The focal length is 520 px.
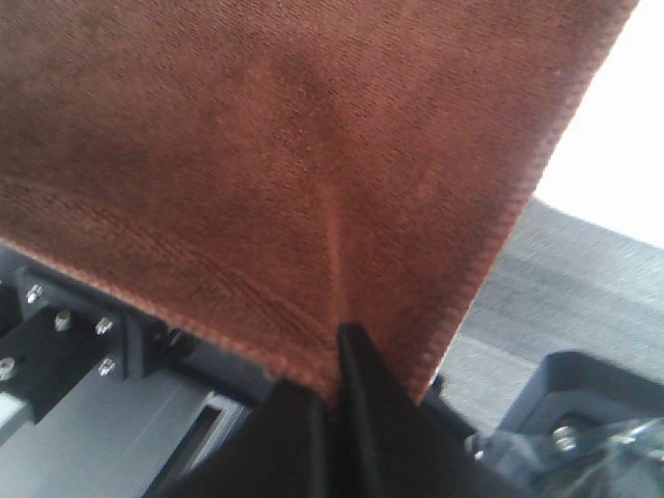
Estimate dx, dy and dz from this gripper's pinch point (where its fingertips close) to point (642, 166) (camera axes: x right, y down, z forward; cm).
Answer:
(11.4, -5.5, 7.2)

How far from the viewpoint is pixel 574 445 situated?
23.2 centimetres

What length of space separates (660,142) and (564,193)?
0.119 ft

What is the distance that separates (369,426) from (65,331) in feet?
0.968

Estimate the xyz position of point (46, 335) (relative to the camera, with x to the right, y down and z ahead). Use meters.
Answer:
(-0.170, 0.062, 0.312)

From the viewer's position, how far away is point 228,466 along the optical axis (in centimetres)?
6.6

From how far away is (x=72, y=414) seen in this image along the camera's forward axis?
0.424 metres

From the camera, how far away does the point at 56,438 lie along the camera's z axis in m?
0.423

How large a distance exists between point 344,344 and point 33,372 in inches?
10.20

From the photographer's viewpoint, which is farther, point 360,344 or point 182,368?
point 182,368

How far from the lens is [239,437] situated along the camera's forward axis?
7.4cm

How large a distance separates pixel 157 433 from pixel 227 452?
0.392 metres

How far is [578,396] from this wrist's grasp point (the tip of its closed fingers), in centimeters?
14.6

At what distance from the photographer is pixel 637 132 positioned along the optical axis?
187 mm

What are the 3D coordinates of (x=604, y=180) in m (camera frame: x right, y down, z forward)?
(0.104, -0.020, 0.200)

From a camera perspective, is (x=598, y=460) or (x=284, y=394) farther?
(x=598, y=460)

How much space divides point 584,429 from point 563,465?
2.2 cm

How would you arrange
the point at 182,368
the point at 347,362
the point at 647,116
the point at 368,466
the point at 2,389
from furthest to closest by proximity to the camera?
the point at 182,368 → the point at 2,389 → the point at 647,116 → the point at 347,362 → the point at 368,466

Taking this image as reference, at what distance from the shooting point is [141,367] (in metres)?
0.332

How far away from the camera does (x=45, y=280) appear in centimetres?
32.0

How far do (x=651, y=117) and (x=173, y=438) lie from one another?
389 millimetres

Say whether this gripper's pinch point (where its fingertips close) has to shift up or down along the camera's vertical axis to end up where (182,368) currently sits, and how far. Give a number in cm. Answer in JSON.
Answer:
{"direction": "down", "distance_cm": 7.3}

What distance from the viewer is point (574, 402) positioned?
21.9cm

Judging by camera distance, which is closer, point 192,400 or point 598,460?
point 598,460

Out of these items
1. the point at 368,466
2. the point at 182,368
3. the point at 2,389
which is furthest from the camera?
the point at 182,368

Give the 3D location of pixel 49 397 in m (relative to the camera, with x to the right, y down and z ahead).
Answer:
(-0.160, 0.094, 0.296)

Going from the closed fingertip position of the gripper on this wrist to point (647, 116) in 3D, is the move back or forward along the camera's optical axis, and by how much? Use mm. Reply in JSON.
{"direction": "forward", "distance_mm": 63}
